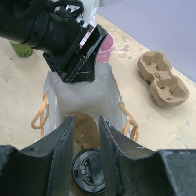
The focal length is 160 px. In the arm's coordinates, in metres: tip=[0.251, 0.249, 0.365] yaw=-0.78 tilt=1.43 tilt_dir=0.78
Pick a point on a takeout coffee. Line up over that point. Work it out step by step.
Takeout coffee: at (88, 170)
Where the gripper would land: (81, 162)
Error right in the image ≈ 0.015 m
Error up in the image ≈ -0.016 m
Image right, in the arm's axes = (cos(yaw), sin(yaw)) = (cos(-0.78), sin(-0.78)) = (0.711, -0.703)
Image up, in the arm's axes = (-sin(yaw), cos(yaw)) = (0.703, 0.711)
Move = error right × image right + error up × image up = 0.015 × (0.711, -0.703) + (-0.016) × (0.703, 0.711) = (-0.001, -0.022) m
Target = tip + move = (0.251, 0.249) + (-0.001, -0.022) = (0.250, 0.227) m
Distance to move = √((-0.001)² + (-0.022)²) = 0.022 m
Lined up to begin with (within 0.02 m)? 0.022 ≥ 0.02, so no
